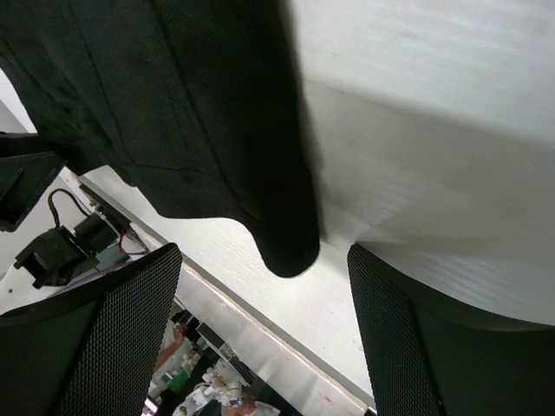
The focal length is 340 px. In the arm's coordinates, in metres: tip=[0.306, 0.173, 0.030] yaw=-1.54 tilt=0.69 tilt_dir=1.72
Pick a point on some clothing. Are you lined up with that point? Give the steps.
Clothing: pixel (174, 93)
Where the gripper would land if it went straight down: (269, 244)
Offset right in the image ≈ -0.041 m
Offset up in the image ≈ 0.060 m
Image right, in the arm's axes = (cos(yaw), sin(yaw)) = (cos(-1.54), sin(-1.54)) = (0.031, -1.000)
Image up, in the arm's axes = (-sin(yaw), cos(yaw)) = (1.000, 0.031)
Move = offset right · image right + offset up · image up = -0.041 · (0.031, -1.000) + 0.060 · (1.000, 0.031) = (0.059, 0.043) m
New position = tip + move = (0.306, 0.173) + (0.059, 0.043) = (0.365, 0.216) m
Length of the move = √(0.059² + 0.043²) = 0.073 m
Lined up (within 0.02 m)? 0.073 ≥ 0.02, so no
